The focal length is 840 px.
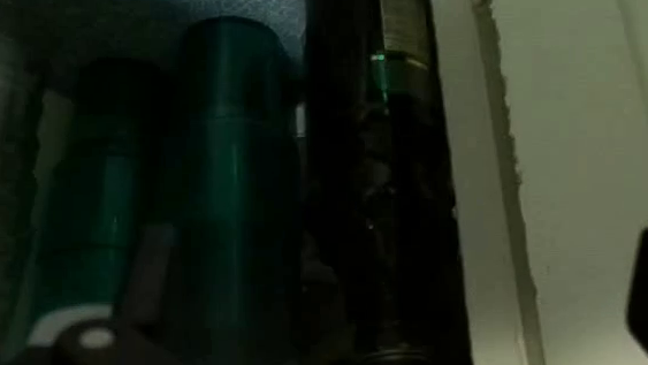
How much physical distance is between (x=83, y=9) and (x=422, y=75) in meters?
0.216

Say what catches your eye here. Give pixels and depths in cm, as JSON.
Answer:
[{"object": "dark bottle", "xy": [370, 130], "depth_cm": 39.8}]

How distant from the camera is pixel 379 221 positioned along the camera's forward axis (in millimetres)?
389

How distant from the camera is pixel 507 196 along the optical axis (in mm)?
297

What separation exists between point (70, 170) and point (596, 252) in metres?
0.342

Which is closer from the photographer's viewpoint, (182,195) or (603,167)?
(603,167)

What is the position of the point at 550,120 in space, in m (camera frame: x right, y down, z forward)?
(0.072, -0.020, 0.280)

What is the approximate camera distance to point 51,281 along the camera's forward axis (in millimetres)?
469

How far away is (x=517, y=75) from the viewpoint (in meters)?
0.291

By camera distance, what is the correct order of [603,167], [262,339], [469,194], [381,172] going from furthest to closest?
[262,339] > [381,172] > [469,194] > [603,167]

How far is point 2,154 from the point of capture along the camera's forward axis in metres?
0.464

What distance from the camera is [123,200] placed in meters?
0.496

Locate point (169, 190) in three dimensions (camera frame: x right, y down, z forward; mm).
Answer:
(-89, 5, 478)

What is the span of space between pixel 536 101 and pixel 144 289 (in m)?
0.188

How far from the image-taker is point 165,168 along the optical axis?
19.44 inches

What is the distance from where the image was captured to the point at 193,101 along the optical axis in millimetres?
494

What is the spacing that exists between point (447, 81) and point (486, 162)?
4.4cm

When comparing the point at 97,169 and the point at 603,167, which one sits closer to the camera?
the point at 603,167
